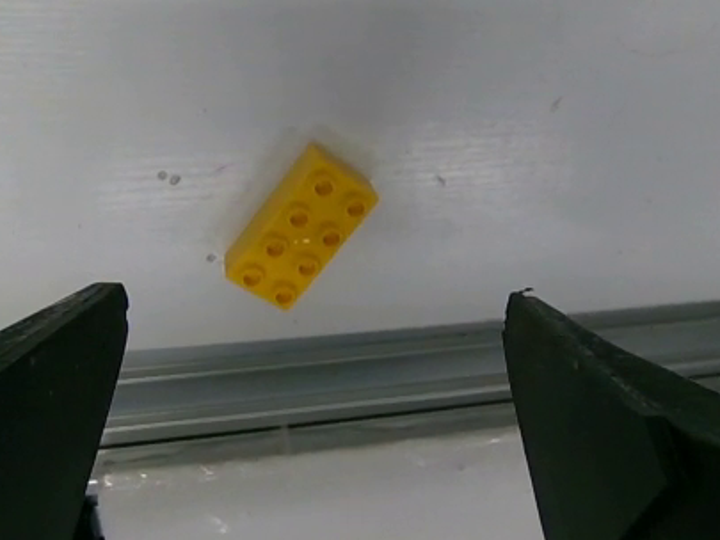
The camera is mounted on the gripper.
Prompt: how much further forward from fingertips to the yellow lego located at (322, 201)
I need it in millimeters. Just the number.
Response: 102

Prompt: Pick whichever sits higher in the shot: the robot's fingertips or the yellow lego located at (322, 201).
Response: the yellow lego located at (322, 201)

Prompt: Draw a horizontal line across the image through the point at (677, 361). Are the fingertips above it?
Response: yes

